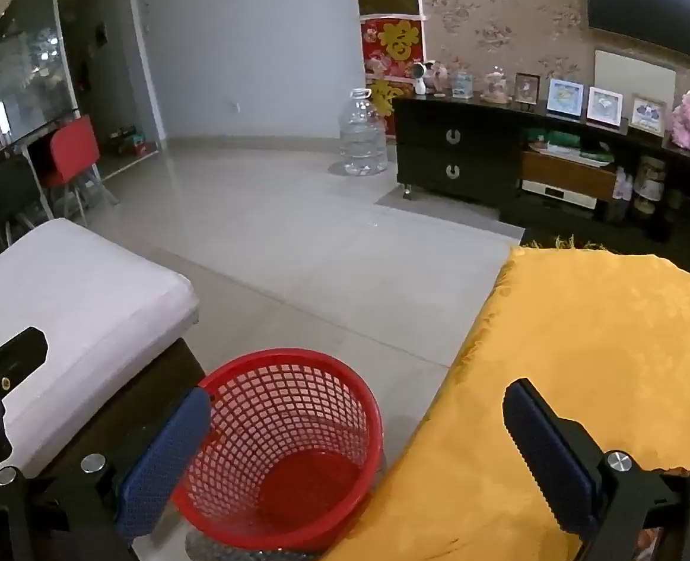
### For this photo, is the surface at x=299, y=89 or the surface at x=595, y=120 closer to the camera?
The surface at x=595, y=120.

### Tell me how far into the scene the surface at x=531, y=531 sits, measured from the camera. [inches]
7.6 in.

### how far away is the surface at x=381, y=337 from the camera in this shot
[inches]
34.6 in.

